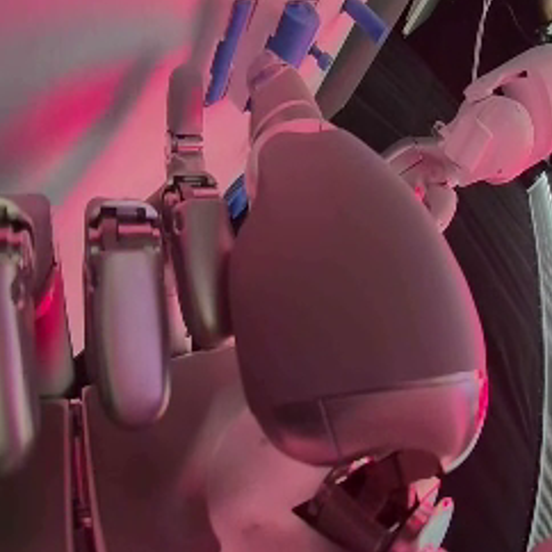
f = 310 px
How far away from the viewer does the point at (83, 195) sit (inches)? 5.1 inches from the camera.
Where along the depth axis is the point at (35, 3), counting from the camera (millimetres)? 50 millimetres, roughly.
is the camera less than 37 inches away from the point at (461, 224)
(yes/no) no
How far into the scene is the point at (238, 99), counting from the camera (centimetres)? Roughly 16.3 centimetres.
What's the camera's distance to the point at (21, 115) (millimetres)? Looks like 71 millimetres.
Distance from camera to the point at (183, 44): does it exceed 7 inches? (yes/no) no
